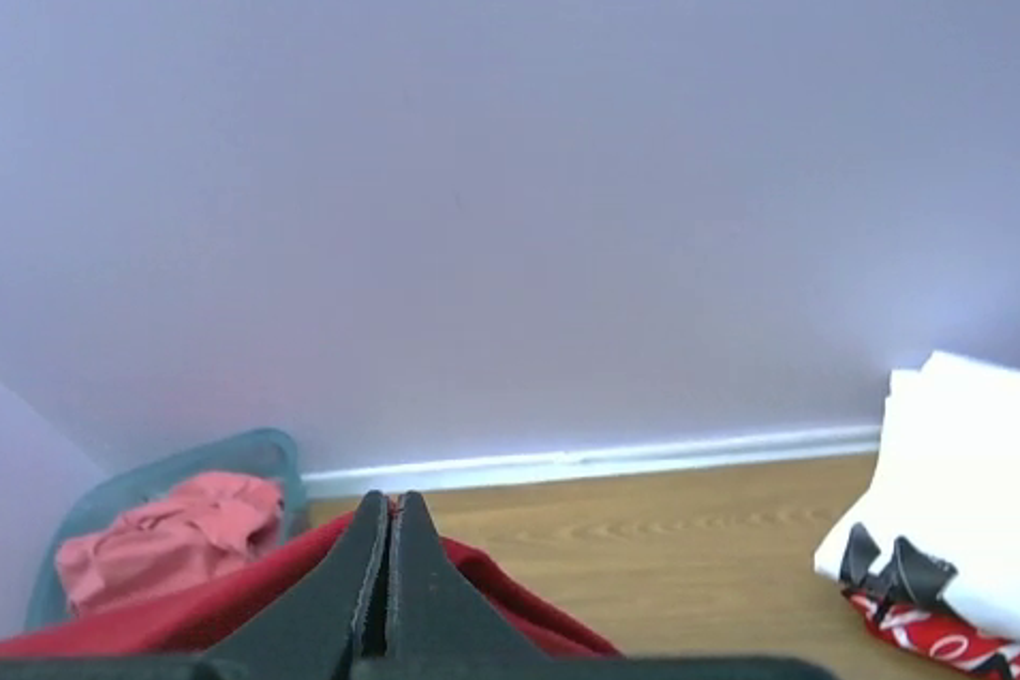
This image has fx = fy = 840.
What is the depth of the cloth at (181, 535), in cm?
96.6
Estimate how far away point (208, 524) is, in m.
0.943
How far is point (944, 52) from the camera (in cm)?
49.4
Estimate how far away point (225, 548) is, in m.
0.921
